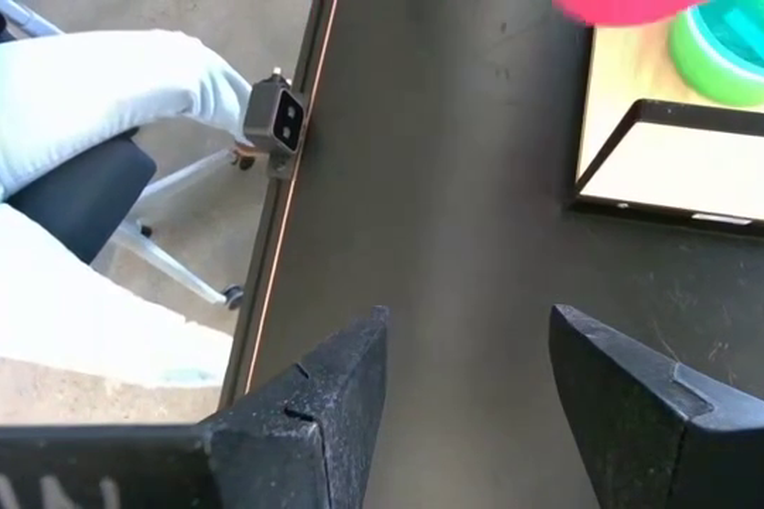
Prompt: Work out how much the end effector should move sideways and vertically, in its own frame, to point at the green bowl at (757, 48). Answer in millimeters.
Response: Right: 222 millimeters / up: 80 millimeters.

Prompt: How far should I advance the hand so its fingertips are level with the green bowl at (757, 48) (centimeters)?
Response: 26.7 centimeters.

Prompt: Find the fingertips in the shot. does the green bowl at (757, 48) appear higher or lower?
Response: Higher.

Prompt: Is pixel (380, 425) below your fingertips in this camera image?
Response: Yes.

